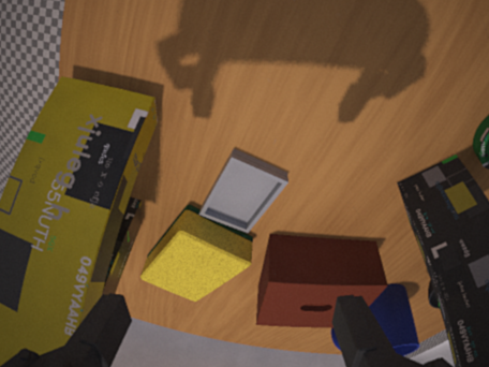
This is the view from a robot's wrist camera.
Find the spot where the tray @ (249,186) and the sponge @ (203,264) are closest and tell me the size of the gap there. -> 5 mm.
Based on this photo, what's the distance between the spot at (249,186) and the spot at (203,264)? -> 86 mm.
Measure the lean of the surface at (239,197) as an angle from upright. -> 90 deg.
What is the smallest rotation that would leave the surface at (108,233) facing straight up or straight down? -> 90 deg.
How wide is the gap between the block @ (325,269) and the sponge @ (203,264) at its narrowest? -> 15 mm.
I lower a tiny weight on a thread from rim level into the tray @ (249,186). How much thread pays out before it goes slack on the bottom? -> 8 mm.
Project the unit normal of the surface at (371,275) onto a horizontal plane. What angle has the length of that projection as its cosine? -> 0 deg.
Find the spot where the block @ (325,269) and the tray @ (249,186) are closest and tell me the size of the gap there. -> 24 mm.
